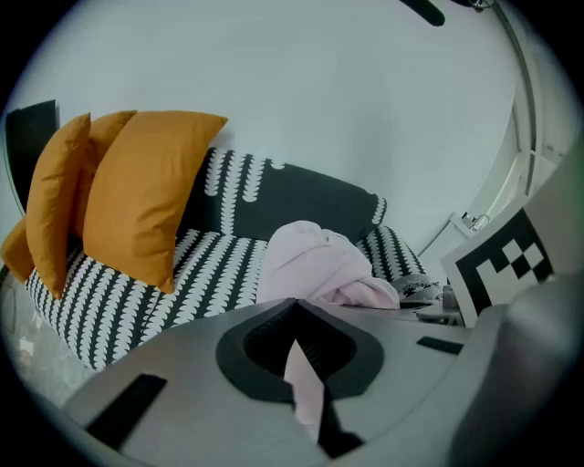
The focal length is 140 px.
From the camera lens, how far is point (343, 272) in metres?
0.14

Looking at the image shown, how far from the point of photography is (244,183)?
1.389ft

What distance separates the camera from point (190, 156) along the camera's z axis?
27.6cm

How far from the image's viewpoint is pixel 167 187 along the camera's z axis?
0.25 m

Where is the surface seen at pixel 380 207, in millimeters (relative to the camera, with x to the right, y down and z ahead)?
(390, -107, 547)

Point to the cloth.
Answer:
[315, 265]

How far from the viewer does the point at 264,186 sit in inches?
17.23

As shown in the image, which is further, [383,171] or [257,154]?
[383,171]

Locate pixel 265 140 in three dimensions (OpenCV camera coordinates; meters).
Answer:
(-0.095, -0.310, 0.417)

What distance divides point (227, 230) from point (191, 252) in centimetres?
15.3

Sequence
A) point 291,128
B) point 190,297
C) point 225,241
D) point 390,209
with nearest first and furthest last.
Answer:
1. point 190,297
2. point 291,128
3. point 225,241
4. point 390,209

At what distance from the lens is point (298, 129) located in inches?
15.93

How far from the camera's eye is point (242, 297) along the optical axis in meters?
0.33

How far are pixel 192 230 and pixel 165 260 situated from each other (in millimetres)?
230

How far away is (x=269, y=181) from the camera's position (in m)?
0.43

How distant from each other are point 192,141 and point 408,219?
100.1 centimetres

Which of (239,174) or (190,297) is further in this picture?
(239,174)

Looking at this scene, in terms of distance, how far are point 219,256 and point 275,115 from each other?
499 millimetres
